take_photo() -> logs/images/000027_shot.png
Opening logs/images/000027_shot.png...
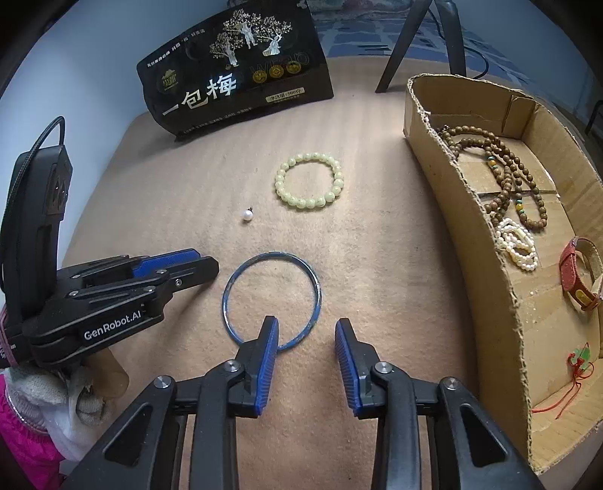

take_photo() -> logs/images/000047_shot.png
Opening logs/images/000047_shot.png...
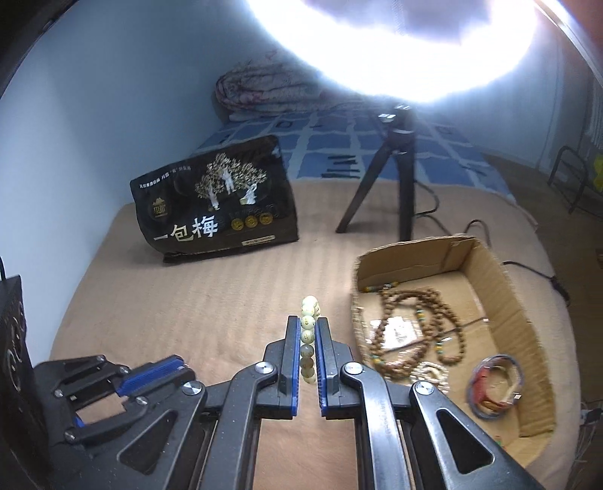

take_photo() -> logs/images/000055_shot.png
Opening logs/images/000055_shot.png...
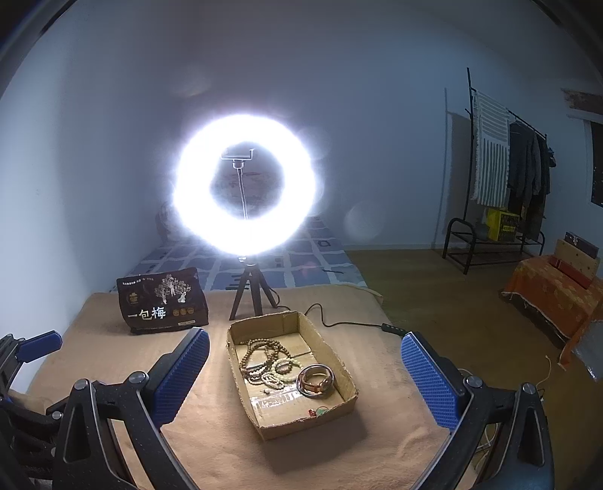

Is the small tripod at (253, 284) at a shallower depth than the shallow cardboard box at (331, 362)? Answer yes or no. no
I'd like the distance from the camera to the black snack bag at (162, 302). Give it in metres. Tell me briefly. It's 0.50 m away.
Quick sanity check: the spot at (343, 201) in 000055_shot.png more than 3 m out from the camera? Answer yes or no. no
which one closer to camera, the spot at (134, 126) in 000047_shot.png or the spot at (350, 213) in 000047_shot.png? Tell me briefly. The spot at (350, 213) in 000047_shot.png sits closer.
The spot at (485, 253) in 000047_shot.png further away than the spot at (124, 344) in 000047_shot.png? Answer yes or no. no
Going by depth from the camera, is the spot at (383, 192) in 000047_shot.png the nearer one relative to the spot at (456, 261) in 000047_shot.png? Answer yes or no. no
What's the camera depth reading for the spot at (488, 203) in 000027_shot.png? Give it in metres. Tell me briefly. Around 0.13 m.
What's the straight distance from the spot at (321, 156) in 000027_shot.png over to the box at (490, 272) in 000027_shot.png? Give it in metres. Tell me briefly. Roughly 0.16 m.
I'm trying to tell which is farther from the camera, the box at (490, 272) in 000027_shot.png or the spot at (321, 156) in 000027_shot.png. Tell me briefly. That would be the spot at (321, 156) in 000027_shot.png.
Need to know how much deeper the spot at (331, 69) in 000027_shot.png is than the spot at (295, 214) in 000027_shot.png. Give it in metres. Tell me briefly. Roughly 0.09 m farther from the camera.
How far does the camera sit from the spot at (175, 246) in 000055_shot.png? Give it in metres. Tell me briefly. Maybe 1.12 m.
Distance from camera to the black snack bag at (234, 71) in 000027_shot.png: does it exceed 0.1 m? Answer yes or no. yes
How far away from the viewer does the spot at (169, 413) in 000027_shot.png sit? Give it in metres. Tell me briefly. 0.05 m from the camera.
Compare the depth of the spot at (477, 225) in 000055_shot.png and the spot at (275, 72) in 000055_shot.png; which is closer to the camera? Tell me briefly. That would be the spot at (275, 72) in 000055_shot.png.
